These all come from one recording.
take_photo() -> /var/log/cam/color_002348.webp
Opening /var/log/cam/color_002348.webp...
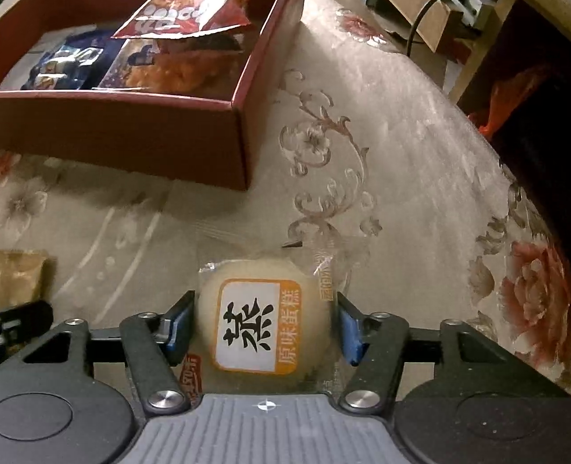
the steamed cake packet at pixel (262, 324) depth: 11.4 cm
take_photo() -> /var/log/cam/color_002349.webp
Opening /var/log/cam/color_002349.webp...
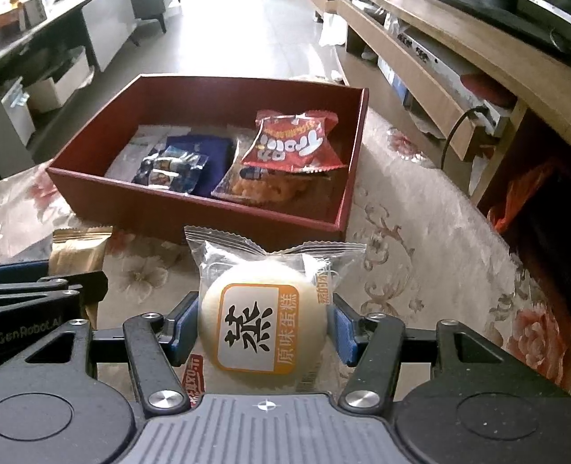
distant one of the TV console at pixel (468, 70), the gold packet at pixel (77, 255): The TV console
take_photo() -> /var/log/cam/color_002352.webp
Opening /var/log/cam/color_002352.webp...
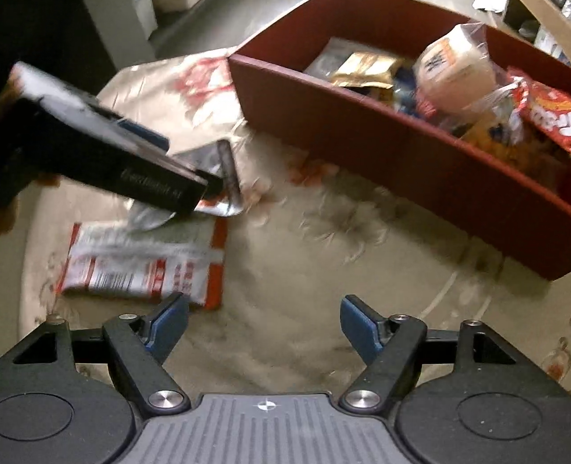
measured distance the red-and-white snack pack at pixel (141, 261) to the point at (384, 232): 16.6 cm
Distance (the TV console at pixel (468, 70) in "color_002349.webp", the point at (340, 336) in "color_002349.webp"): 48.2 cm
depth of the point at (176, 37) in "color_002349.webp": 142.4 cm
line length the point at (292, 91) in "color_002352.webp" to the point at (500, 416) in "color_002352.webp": 20.7 cm
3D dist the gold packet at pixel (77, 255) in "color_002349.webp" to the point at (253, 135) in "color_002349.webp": 24.8 cm
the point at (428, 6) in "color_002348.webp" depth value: 24.0 cm
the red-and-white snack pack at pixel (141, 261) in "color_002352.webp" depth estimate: 21.3 cm
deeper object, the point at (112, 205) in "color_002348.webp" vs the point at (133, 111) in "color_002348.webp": The point at (112, 205) in "color_002348.webp"
